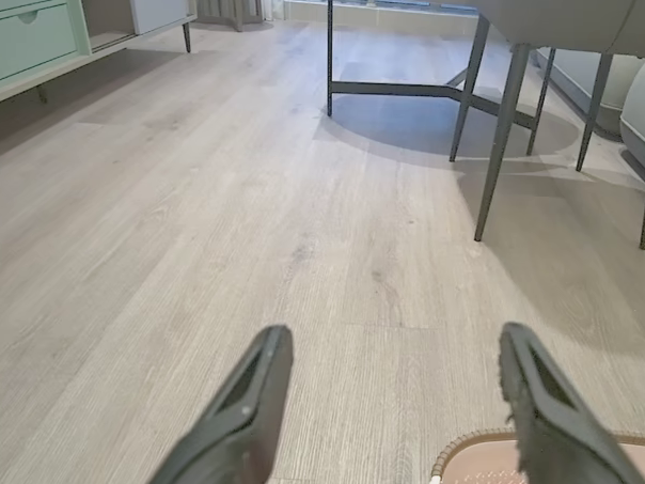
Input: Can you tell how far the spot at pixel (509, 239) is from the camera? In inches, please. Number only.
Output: 44.3
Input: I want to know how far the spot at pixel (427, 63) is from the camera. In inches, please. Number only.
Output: 104.0
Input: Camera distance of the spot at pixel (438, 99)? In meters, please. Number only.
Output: 2.072
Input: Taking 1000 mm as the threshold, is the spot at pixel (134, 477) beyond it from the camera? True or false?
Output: False.
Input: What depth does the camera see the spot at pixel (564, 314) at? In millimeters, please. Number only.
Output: 891
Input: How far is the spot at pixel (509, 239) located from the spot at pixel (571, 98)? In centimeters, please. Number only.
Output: 123.7
